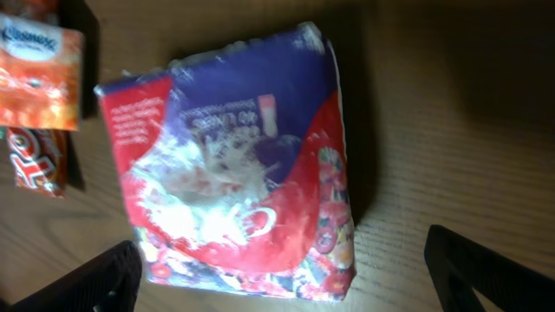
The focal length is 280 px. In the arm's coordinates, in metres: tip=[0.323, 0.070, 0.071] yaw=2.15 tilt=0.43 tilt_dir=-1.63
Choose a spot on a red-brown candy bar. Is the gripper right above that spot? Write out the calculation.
Red-brown candy bar: pixel (37, 146)
Going straight down, the gripper lands at: (297, 226)
Error right in the image ≈ -0.233 m
Error up in the image ≈ 0.018 m
Image right, in the arm's axes = (cos(yaw), sin(yaw)) = (cos(2.15), sin(2.15)) = (-0.547, 0.837)
Image up, in the arm's axes = (-sin(yaw), cos(yaw)) = (-0.837, -0.547)
Move = error right × image right + error up × image up = -0.233 × (-0.547, 0.837) + 0.018 × (-0.837, -0.547) = (0.112, -0.205) m
Goal = tip + move = (0.323, 0.070) + (0.112, -0.205) = (0.435, -0.135) m
Distance to move = √(0.112² + (-0.205)²) = 0.234 m
Lined up (within 0.02 m)? 0.234 ≥ 0.02, so no
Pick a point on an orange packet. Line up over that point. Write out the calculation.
Orange packet: pixel (41, 47)
Going straight down, the gripper lands at: (297, 226)
Error right in the image ≈ -0.188 m
Error up in the image ≈ 0.089 m
Image right, in the arm's axes = (cos(yaw), sin(yaw)) = (cos(2.15), sin(2.15)) = (-0.547, 0.837)
Image up, in the arm's axes = (-sin(yaw), cos(yaw)) = (-0.837, -0.547)
Move = error right × image right + error up × image up = -0.188 × (-0.547, 0.837) + 0.089 × (-0.837, -0.547) = (0.028, -0.206) m
Goal = tip + move = (0.323, 0.070) + (0.028, -0.206) = (0.351, -0.136) m
Distance to move = √(0.028² + (-0.206)²) = 0.208 m
Lined up to begin with (within 0.02 m)? 0.208 ≥ 0.02, so no
